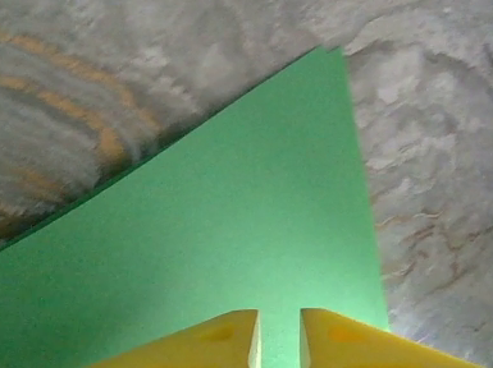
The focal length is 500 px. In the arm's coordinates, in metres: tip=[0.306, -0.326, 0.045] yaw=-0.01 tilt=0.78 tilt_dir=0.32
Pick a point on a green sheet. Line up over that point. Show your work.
Green sheet: at (246, 215)
Spot straight below the gripper: (195, 286)
Offset right in the image ≈ 0.015 m
Offset up in the image ≈ 0.014 m
Image right, in the arm's axes = (cos(yaw), sin(yaw)) = (cos(-0.01), sin(-0.01)) = (1.000, -0.010)
Image up, in the arm's axes = (-sin(yaw), cos(yaw)) = (0.010, 1.000)
Move = offset right · image right + offset up · image up = 0.015 · (1.000, -0.010) + 0.014 · (0.010, 1.000) = (0.015, 0.014) m
Target = tip + move = (0.306, -0.326) + (0.015, 0.014) = (0.321, -0.312) m
Length of the move = √(0.015² + 0.014²) = 0.021 m
Lined up before moving (within 0.02 m)? 0.021 ≥ 0.02, so no
